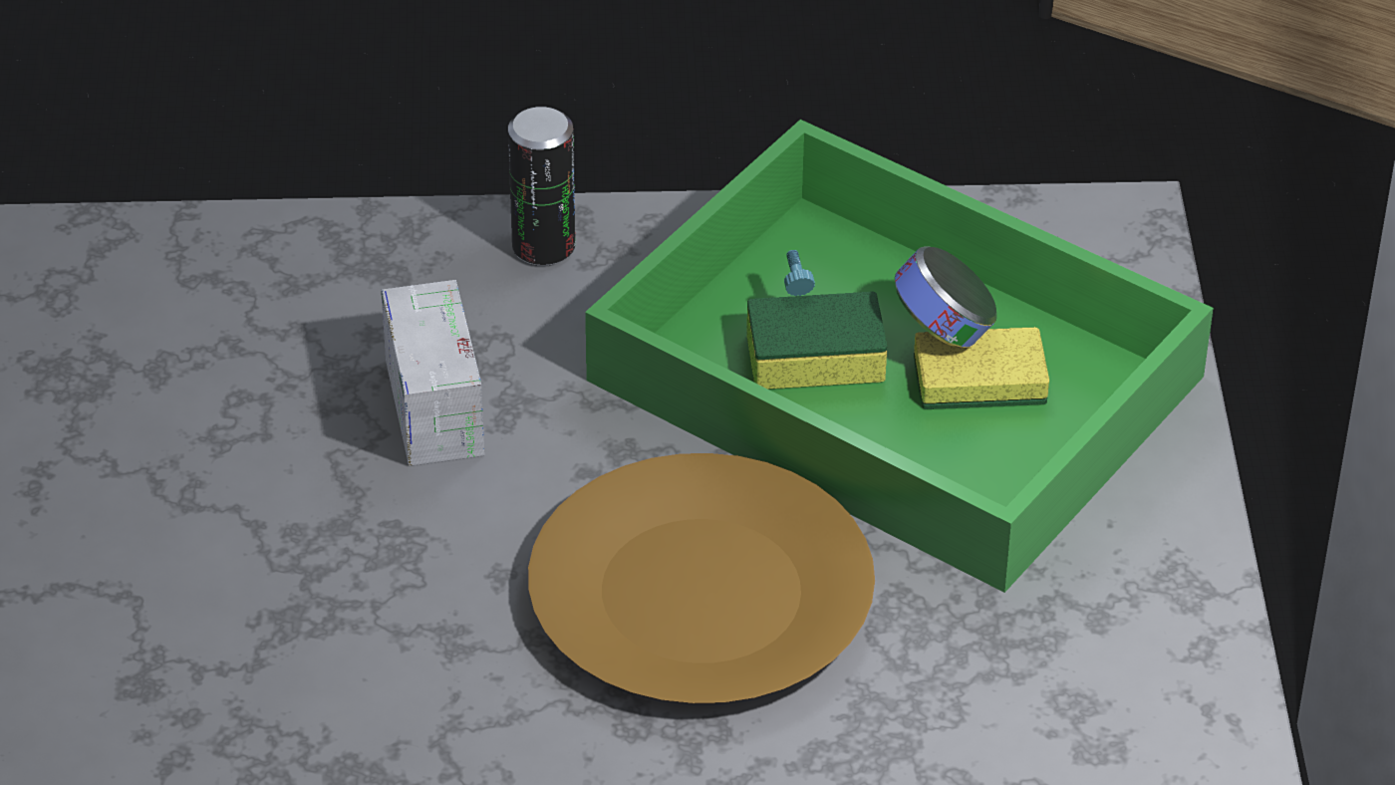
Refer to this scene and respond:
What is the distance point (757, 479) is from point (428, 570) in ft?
0.875

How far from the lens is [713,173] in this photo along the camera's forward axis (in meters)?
4.364

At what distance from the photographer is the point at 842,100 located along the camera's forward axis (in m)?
4.464

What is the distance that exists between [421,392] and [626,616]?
243mm

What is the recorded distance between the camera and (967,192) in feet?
10.610

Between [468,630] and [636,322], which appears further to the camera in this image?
[636,322]

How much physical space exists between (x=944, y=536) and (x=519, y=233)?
48.1cm

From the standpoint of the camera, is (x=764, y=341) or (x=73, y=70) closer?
(x=764, y=341)

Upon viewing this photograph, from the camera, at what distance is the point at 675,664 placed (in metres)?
2.826

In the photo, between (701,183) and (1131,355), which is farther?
(701,183)

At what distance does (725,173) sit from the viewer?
436.4 centimetres

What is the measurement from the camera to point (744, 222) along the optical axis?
3.151 m

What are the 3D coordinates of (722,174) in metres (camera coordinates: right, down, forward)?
(0.029, -0.251, 4.363)

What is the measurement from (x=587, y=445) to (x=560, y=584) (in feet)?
0.548

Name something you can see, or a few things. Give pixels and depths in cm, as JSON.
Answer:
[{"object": "sponge", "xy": [982, 371], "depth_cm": 302.8}, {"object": "box", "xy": [432, 373], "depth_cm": 294.9}]

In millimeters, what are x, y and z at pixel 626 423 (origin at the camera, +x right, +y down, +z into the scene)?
(-57, 25, 3023)

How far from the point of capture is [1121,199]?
3229 millimetres

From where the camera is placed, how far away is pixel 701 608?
2.871 meters
